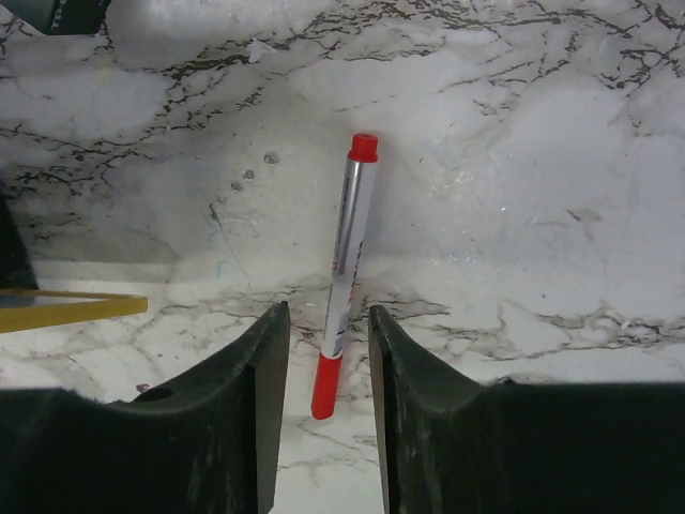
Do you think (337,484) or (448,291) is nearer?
(448,291)

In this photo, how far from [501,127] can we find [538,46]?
27mm

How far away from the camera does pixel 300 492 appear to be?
0.875ft

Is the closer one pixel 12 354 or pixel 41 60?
pixel 41 60

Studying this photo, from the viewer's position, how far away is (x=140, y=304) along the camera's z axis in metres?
0.162

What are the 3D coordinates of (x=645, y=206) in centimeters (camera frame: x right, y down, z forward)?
(11.5, -2.1, 15.8)

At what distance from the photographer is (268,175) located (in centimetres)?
16.4

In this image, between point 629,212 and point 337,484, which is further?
point 337,484

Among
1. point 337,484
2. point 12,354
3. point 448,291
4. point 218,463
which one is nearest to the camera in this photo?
point 218,463

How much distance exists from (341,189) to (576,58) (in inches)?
3.57

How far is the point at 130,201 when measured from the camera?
174 mm

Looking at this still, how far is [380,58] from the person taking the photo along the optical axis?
0.461ft

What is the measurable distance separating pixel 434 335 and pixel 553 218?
0.240 feet

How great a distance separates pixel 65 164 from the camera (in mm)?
168

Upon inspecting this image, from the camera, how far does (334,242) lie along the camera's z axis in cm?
17.6

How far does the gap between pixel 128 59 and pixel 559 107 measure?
152 millimetres

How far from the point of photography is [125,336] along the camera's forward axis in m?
0.212

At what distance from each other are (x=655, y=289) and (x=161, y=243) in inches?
8.39

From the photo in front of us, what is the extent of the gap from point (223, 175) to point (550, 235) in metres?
0.133

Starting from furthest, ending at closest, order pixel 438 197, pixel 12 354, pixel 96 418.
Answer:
pixel 12 354
pixel 438 197
pixel 96 418

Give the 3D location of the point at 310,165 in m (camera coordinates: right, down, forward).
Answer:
(-0.013, -0.036, 0.161)

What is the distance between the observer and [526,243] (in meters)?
0.170

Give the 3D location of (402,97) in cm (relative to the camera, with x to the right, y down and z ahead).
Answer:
(2.0, -5.7, 14.6)
